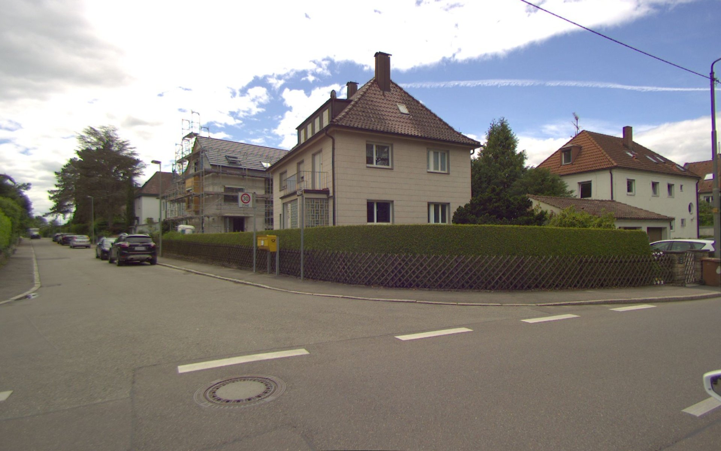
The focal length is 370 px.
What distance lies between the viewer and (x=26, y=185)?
170ft

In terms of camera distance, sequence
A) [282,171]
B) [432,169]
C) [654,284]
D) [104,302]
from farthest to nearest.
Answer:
[282,171], [432,169], [654,284], [104,302]

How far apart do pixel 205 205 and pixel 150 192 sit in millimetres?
27696

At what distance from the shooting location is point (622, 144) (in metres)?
33.5

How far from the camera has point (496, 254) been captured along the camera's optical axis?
1069cm

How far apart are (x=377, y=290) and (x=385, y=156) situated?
10621 millimetres

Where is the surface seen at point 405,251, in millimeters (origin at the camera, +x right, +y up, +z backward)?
(1260, -677, -10924)

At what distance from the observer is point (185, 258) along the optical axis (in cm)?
2155

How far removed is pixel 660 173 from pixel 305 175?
30.7 metres

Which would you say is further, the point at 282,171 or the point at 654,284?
the point at 282,171

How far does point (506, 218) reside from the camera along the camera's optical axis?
57.9 feet

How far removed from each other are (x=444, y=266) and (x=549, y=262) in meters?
3.04

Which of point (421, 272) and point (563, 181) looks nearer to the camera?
point (421, 272)

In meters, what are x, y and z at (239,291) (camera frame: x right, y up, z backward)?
(-3.57, -1.74, -10.66)

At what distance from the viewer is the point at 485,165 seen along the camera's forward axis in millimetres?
29433

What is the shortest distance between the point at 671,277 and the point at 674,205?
2724 cm

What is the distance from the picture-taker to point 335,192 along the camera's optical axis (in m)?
17.5

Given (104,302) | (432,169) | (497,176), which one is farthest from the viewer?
(497,176)

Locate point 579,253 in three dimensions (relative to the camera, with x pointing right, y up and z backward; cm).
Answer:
(675, -75, -1153)

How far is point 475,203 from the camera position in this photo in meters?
17.1

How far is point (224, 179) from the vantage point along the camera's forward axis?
36509 mm

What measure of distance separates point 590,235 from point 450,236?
488 cm
